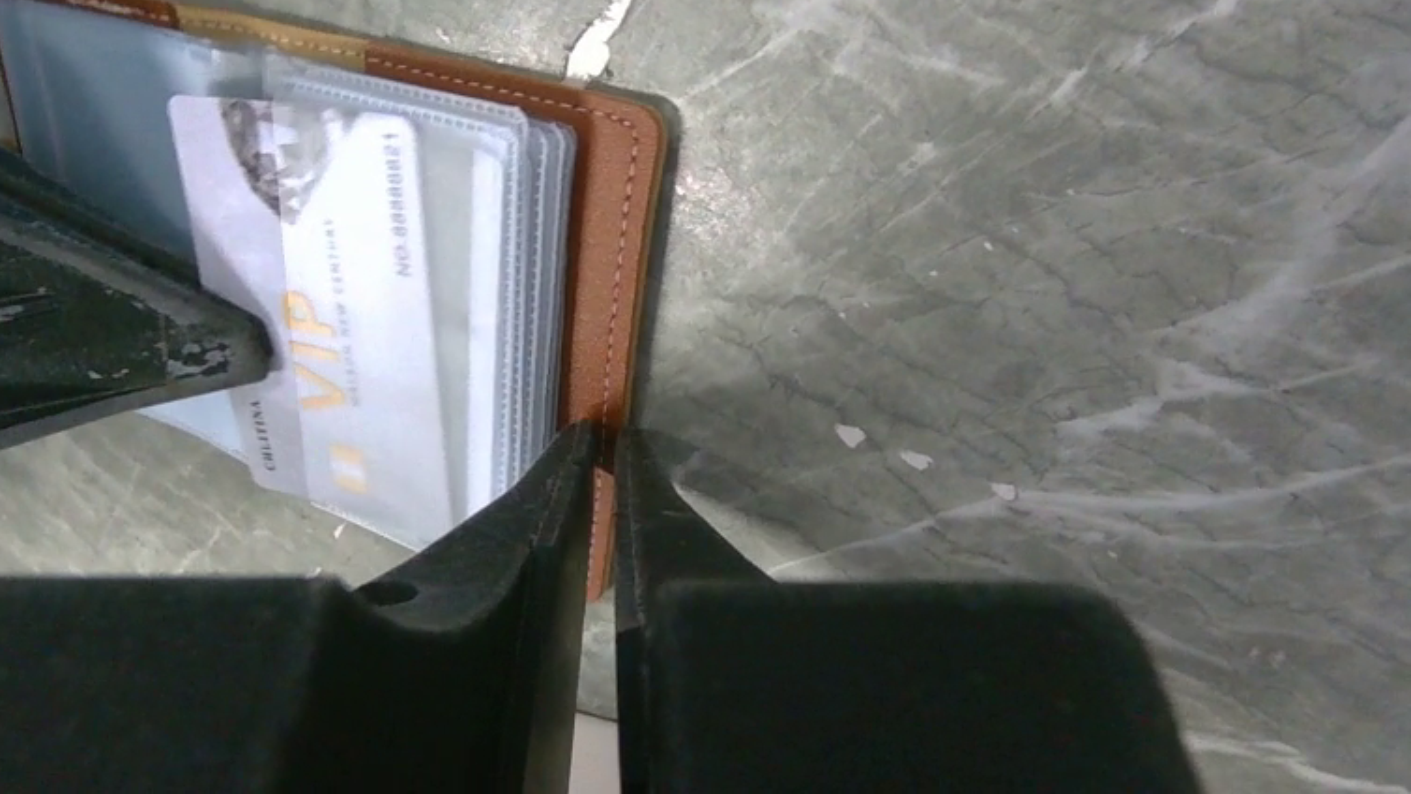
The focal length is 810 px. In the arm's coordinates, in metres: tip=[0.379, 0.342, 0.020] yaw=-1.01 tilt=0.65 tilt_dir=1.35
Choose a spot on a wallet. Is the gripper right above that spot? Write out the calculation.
Wallet: at (146, 81)
Where the gripper would land: (615, 429)
Error right in the picture ≈ -0.097 m
Error up in the picture ≈ 0.060 m
Picture right, in the arm's axes = (cos(yaw), sin(yaw)) = (cos(-1.01), sin(-1.01)) = (0.532, -0.847)
Picture up, in the arm's axes = (-sin(yaw), cos(yaw)) = (0.847, 0.532)
Move = error right × picture right + error up × picture up = -0.097 × (0.532, -0.847) + 0.060 × (0.847, 0.532) = (-0.001, 0.114) m
New position = tip + move = (0.379, 0.342) + (-0.001, 0.114) = (0.378, 0.456) m
Distance to move = √((-0.001)² + 0.114²) = 0.114 m
Lined up (within 0.02 m)? 0.114 ≥ 0.02, so no
